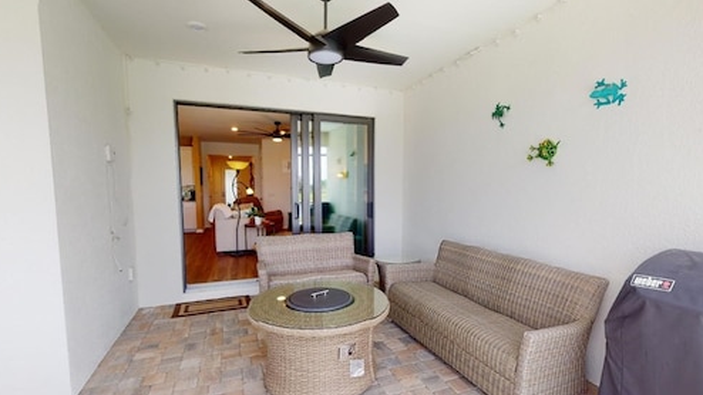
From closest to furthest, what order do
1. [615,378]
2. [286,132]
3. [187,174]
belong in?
1. [615,378]
2. [286,132]
3. [187,174]

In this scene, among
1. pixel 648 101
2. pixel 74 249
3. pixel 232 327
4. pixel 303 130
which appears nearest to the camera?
pixel 648 101

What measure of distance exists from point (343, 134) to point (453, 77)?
166 centimetres

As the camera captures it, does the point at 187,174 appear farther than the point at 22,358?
Yes

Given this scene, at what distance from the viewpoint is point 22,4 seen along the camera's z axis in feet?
6.78

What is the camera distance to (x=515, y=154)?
2905 millimetres

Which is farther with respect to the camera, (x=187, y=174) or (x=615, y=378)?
(x=187, y=174)

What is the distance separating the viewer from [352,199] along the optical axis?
16.2 ft

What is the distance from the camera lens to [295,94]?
4.33 m

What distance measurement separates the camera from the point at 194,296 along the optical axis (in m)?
4.11

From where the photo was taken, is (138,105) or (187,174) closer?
(138,105)

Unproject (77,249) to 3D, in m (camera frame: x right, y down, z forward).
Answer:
(-1.86, 0.36, 2.41)

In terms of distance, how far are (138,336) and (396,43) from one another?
3596 millimetres

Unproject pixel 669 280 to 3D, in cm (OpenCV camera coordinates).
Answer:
(149, 39, 152)

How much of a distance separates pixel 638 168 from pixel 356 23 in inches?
75.5

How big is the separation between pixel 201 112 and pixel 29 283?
4293 mm

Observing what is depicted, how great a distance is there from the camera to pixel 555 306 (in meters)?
2.21

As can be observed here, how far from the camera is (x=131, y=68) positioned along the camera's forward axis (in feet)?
12.5

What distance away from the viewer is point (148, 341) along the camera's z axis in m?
3.04

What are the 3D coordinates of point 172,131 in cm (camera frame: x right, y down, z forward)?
(-197, -72, 395)

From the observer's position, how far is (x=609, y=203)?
2.18 m

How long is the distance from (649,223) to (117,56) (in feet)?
15.1

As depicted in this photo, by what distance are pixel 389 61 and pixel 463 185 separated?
1.58 meters
